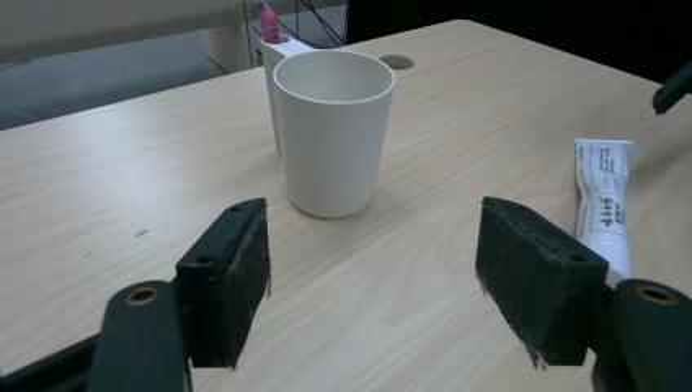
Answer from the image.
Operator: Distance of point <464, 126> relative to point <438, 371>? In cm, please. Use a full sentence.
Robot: Measured in 3D, the distance from point <438, 371> to point <464, 126> is 25.5 centimetres.
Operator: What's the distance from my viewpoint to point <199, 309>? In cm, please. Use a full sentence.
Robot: Measured from the camera, point <199, 309> is 6.8 centimetres away.
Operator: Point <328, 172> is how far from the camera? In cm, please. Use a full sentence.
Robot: Point <328, 172> is at a depth of 22.5 centimetres.
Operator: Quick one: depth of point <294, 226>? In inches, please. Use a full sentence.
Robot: Looking through the camera, point <294, 226> is about 10.0 inches away.
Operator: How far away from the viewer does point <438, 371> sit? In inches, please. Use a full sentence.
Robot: The distance from the camera to point <438, 371> is 7.2 inches.
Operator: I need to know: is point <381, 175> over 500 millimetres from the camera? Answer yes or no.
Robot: No.
